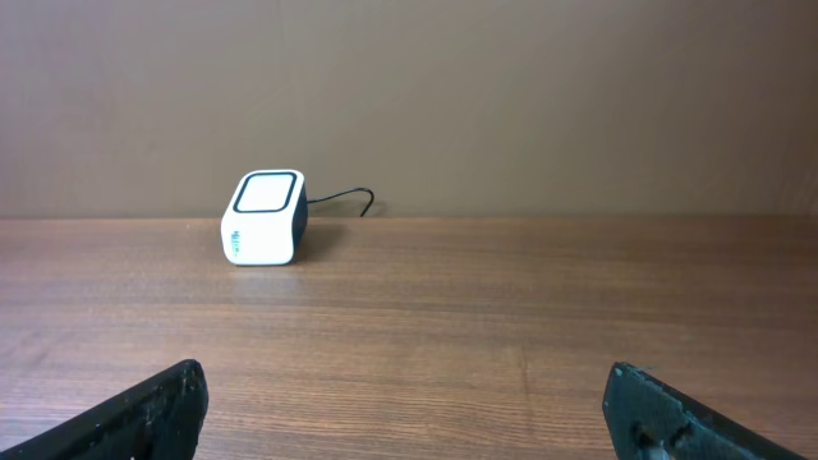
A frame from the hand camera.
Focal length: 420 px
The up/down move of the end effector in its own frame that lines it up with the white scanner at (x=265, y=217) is 5.0 inches down.
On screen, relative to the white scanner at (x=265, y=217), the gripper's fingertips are lower.
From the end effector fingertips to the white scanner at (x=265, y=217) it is 17.6 inches.
